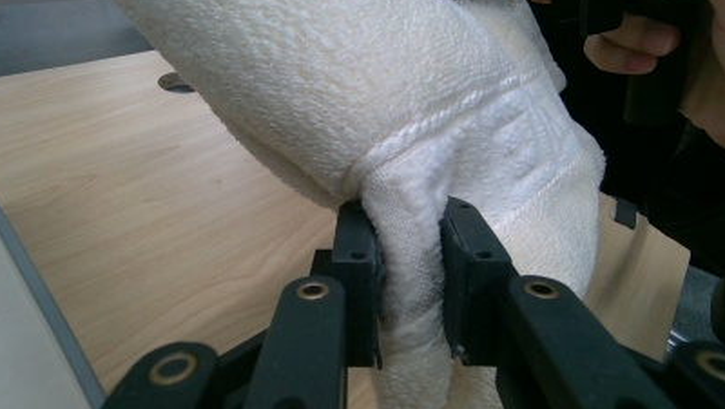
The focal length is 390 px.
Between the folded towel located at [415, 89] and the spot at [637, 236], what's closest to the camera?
The folded towel located at [415, 89] sits closer.
